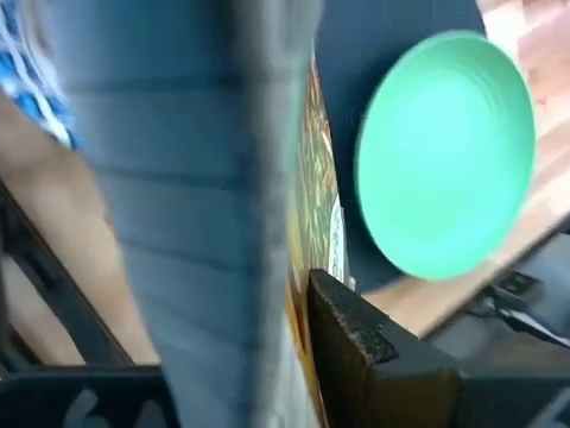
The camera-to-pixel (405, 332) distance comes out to 0.069 m.
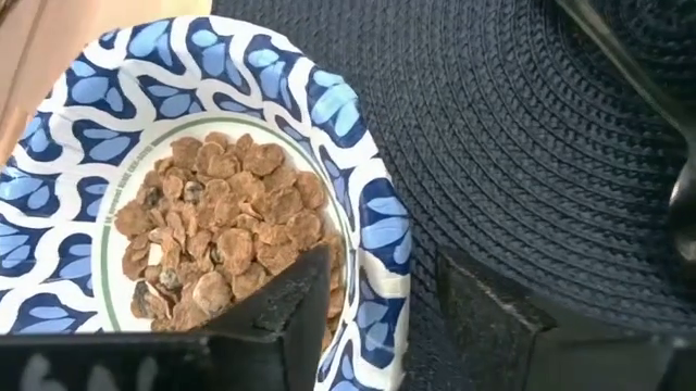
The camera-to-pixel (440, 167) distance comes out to 0.140 m.
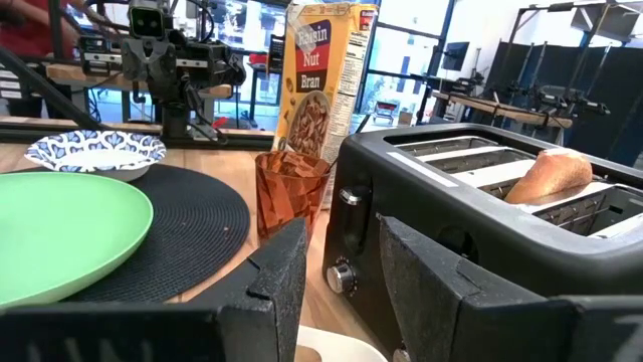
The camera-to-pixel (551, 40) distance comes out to 4.214 m.
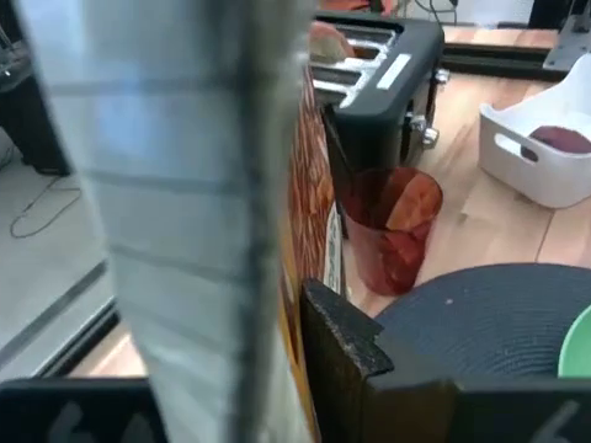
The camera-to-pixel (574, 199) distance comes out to 0.468 m.
